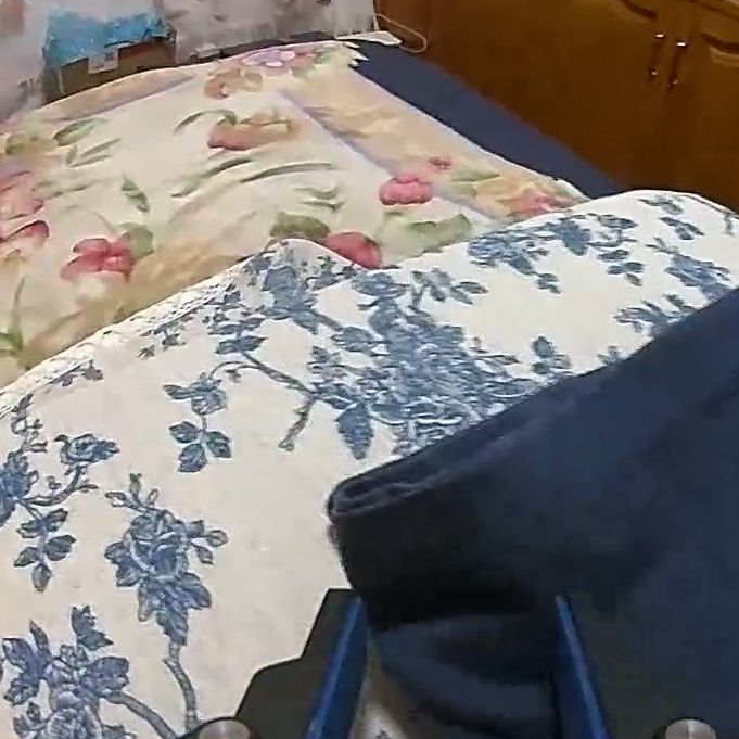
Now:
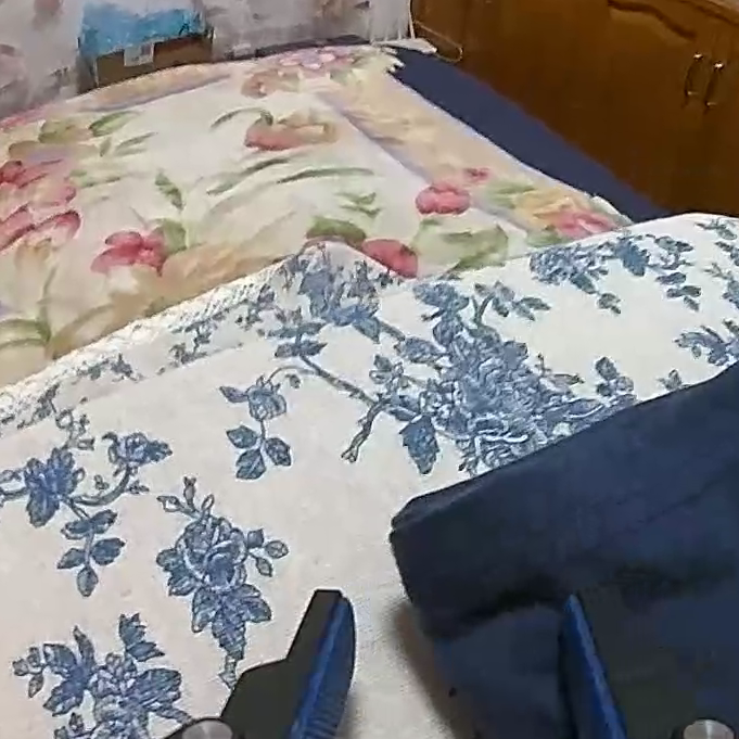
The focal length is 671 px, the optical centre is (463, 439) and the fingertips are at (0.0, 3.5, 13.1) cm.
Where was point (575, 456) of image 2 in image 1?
[510, 434]
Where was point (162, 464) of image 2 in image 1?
[110, 462]
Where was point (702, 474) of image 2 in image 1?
[639, 448]
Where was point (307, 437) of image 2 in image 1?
[247, 429]
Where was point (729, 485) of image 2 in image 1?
[667, 459]
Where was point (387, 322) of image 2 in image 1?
[325, 314]
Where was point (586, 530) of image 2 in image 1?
[526, 509]
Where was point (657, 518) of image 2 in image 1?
[596, 495]
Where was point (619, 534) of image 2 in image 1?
[559, 512]
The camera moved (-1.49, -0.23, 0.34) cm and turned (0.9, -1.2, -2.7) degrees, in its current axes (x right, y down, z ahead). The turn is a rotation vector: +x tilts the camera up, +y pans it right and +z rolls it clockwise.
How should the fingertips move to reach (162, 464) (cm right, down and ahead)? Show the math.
In image 1: (110, 462)
Lens distortion: too large to triangulate
Depth by eye ≈ 17.2 cm
Right of the camera ≈ -8.3 cm
Down from the camera ≈ 0.7 cm
From the fingertips = (right, down, depth) - fingertips = (-8.3, 0.7, 17.2) - (0.0, 3.5, 13.1) = (-8.3, -2.8, 4.1) cm
Would closing now pinch that exact spot? no
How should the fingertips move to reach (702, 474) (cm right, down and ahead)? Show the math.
In image 1: (639, 448)
Lens distortion: too large to triangulate
Depth by eye ≈ 14.6 cm
Right of the camera ≈ 5.5 cm
Down from the camera ≈ 0.8 cm
From the fingertips = (right, down, depth) - fingertips = (5.5, 0.8, 14.6) - (0.0, 3.5, 13.1) = (5.5, -2.7, 1.5) cm
Would closing now pinch that exact spot? no
